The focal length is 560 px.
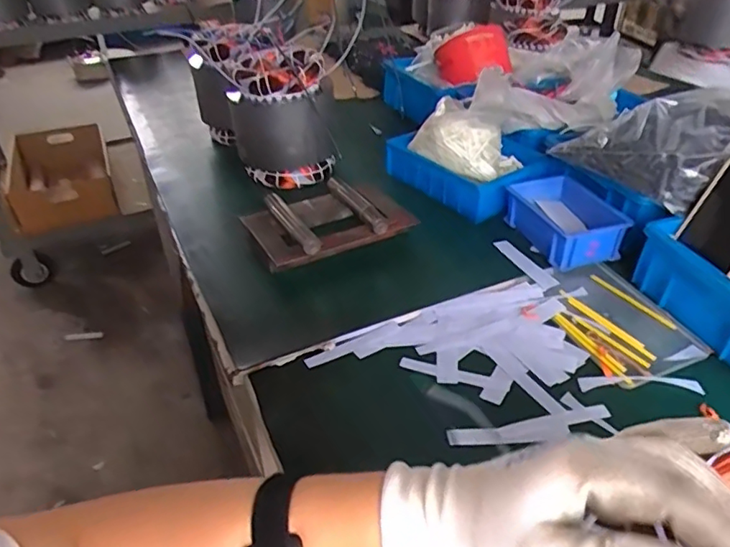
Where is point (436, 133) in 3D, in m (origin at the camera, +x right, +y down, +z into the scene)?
(0.105, -0.205, 0.825)

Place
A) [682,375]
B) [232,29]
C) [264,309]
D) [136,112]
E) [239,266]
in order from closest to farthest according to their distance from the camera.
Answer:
[682,375], [264,309], [239,266], [232,29], [136,112]

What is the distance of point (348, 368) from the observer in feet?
1.914

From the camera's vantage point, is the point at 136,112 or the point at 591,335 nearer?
the point at 591,335

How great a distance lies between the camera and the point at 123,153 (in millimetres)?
2456

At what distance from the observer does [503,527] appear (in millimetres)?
240

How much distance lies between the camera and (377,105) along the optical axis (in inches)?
46.95

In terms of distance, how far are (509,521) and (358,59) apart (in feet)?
4.172

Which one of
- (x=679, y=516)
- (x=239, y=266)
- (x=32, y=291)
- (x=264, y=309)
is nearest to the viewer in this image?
(x=679, y=516)

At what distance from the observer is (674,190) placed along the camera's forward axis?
2.115 feet

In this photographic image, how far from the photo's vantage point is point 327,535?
292 millimetres

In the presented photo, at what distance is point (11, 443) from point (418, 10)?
1708 millimetres

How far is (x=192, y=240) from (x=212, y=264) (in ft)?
0.209

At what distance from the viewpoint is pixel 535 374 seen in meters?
0.568

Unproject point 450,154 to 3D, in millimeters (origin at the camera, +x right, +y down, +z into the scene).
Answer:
(123, -171, 810)

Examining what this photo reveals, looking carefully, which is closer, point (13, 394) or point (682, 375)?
point (682, 375)

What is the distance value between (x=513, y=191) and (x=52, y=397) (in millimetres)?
1428

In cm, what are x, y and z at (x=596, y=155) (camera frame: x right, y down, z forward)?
(28.8, -14.7, 70.0)

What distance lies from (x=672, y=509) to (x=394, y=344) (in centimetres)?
39.0

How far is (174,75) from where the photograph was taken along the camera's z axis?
1.554 m

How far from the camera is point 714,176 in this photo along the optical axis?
0.628 meters

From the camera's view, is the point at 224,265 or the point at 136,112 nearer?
the point at 224,265

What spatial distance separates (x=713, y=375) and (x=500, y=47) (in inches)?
26.85
